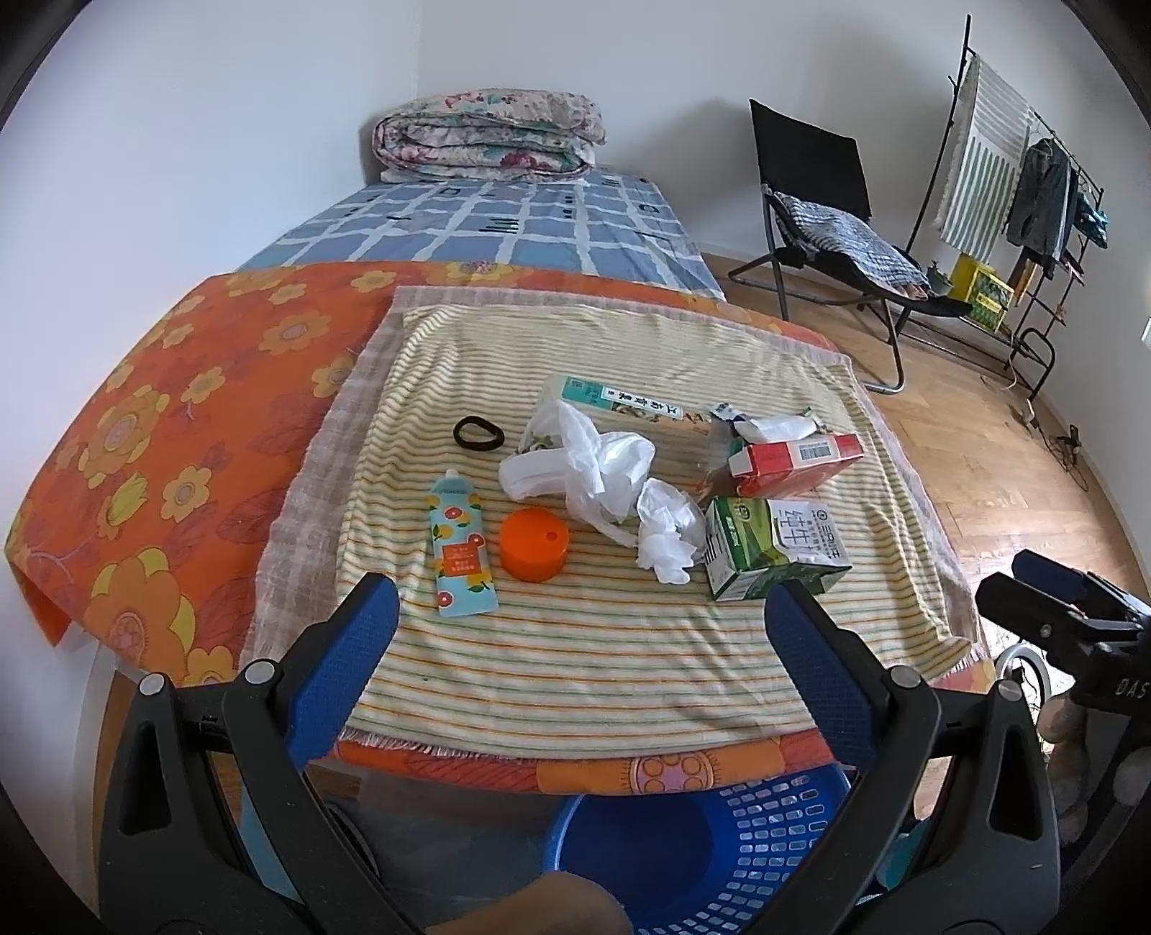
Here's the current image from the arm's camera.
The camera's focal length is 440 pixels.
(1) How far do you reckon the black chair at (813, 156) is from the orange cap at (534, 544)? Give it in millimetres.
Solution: About 1799 mm
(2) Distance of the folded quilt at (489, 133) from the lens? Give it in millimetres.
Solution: About 1083 mm
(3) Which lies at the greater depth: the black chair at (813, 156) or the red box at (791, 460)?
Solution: The black chair
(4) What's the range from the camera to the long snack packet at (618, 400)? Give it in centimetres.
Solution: About 33.3 cm
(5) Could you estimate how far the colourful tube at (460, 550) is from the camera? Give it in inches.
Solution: About 11.0 in
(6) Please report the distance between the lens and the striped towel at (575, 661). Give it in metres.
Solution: About 0.249 m
